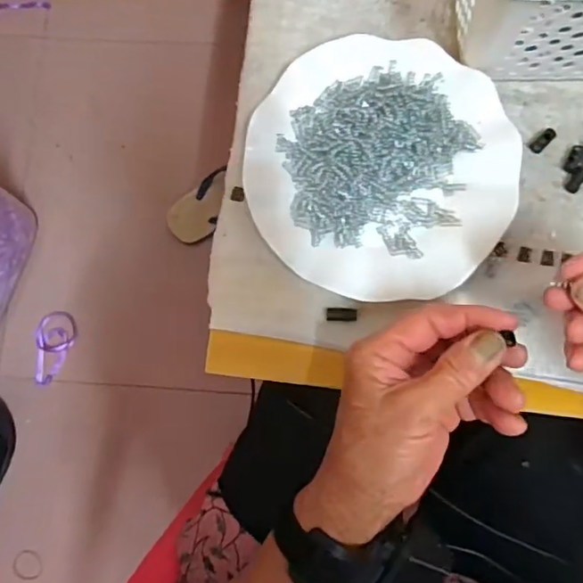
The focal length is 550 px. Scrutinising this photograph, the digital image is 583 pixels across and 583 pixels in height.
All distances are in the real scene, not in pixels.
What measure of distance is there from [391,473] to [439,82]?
269 mm

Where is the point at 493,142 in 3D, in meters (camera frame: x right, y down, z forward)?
(0.139, -0.103, 0.377)

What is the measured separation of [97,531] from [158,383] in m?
0.250

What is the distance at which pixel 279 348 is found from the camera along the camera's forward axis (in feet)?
1.276

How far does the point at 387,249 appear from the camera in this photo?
0.381 metres

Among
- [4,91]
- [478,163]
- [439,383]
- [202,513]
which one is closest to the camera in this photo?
[439,383]

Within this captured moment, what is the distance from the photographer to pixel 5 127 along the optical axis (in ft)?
3.120

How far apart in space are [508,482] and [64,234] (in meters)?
0.779

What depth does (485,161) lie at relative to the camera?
0.379 metres

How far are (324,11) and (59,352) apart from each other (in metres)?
0.686

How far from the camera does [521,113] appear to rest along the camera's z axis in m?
0.398

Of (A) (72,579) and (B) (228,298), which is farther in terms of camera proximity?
(A) (72,579)

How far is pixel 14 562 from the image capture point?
0.834m

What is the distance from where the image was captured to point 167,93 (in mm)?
910

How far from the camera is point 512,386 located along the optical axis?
288 mm

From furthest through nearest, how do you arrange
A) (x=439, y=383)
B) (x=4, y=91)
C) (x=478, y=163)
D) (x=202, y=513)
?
(x=4, y=91) → (x=202, y=513) → (x=478, y=163) → (x=439, y=383)

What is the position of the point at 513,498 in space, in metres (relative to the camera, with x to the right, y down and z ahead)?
(0.172, 0.161, 0.424)

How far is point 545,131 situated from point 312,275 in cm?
19.8

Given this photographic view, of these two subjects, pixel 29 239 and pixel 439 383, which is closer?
pixel 439 383

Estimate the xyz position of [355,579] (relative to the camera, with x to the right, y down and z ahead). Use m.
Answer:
(0.036, 0.163, 0.310)

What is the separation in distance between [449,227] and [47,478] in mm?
765

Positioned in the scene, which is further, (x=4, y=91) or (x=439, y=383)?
(x=4, y=91)

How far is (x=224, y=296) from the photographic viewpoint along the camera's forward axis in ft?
1.293
